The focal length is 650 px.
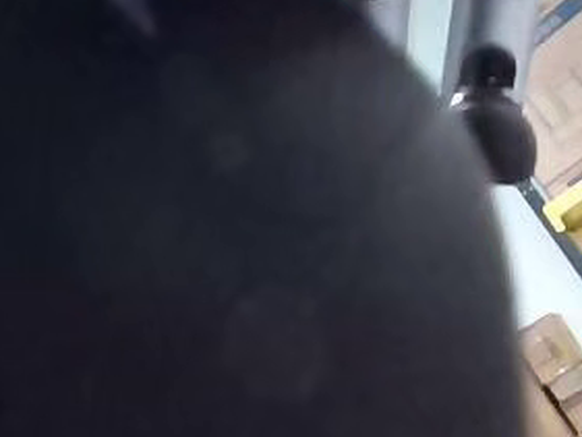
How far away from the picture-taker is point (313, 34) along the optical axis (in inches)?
2.60

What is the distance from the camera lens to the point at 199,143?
52mm

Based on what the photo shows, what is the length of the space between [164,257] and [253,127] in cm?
2.0

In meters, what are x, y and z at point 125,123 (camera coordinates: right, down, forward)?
(-0.012, -0.007, 0.048)

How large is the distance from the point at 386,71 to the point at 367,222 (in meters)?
0.016

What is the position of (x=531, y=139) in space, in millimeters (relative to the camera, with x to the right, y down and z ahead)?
(45, -14, 127)

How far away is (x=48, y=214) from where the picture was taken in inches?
1.70

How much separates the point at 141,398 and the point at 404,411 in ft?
0.063

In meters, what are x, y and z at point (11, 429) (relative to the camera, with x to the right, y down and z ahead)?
(-0.017, 0.012, 0.038)

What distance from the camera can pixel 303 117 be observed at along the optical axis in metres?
0.064

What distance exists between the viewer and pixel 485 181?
7.2 cm

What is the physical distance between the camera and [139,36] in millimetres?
58

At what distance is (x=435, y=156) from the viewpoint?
0.220 ft

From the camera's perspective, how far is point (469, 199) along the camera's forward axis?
0.066 m

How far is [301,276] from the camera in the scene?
0.050m

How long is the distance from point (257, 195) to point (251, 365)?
1.5 centimetres
